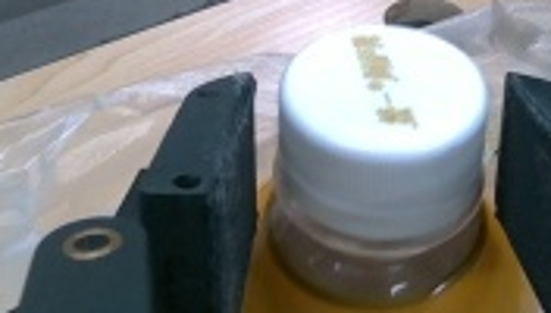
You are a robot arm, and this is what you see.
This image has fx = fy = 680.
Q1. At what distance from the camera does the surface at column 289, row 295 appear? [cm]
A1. About 9.2 cm.

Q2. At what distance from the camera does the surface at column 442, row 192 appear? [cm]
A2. About 7.8 cm.

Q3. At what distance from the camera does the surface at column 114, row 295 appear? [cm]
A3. About 6.4 cm.

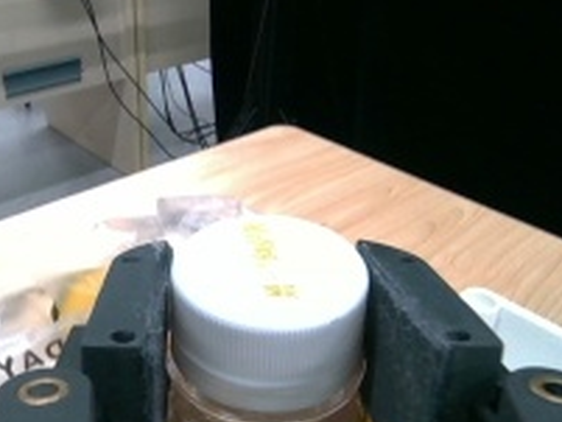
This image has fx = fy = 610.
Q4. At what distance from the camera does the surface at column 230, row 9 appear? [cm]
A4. About 149.0 cm.

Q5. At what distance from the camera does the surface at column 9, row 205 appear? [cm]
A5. About 165.4 cm.

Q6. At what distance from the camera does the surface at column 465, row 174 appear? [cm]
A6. About 155.2 cm.

